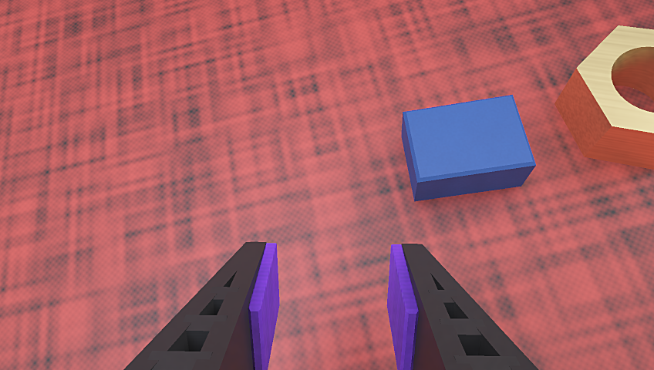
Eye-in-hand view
### Length of the straight line joining the block seen at (466, 148) and the nut seen at (602, 106)?
1.7 inches

### Next, the distance between the point at (554, 101) and the point at (628, 298).
2.7 inches

### Estimate how far from the lens the nut seen at (602, 106) is.
5.2 inches

### What's the spatial distance between the point at (387, 61) and the point at (28, 128)?
5.9 inches

### Which one is more distant from the lens: the block seen at (466, 148) or the point at (318, 180)?
the point at (318, 180)

### what's the gap in depth from the point at (628, 298) to the point at (28, 128)
2.1 inches

### What's the camera's distance to the point at (440, 159)?
5.3 inches

### Less than 10 inches between the lens and the point at (387, 61)? Yes or no?
yes

